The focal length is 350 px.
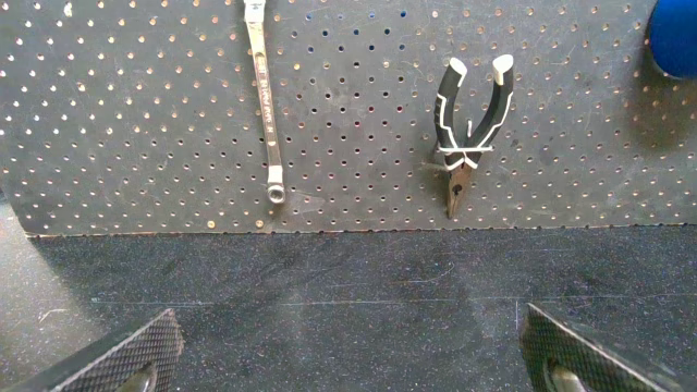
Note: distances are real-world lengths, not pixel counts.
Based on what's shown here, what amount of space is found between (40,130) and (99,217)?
3.89 inches

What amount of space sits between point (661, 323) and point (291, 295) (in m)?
0.292

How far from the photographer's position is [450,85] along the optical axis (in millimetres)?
263

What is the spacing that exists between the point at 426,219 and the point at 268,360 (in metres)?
0.208

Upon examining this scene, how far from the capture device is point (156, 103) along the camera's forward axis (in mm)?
319

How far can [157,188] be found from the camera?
0.358 m

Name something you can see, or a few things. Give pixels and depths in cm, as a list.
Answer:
- wrench (265, 98): 30.2 cm

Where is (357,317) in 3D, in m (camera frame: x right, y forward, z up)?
(0.013, 0.281, -0.096)

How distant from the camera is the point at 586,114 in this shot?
32.0cm

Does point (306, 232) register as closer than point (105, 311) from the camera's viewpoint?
No

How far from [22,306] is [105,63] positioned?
8.71 inches

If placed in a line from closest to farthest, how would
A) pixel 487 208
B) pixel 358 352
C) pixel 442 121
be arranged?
pixel 358 352
pixel 442 121
pixel 487 208

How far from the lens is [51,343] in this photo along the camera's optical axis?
0.880ft

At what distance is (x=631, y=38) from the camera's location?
29.2 centimetres

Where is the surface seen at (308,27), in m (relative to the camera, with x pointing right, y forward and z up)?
(-0.026, 0.289, 0.139)

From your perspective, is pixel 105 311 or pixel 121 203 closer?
pixel 105 311

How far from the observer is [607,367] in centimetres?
6.4

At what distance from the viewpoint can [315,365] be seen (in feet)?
0.808
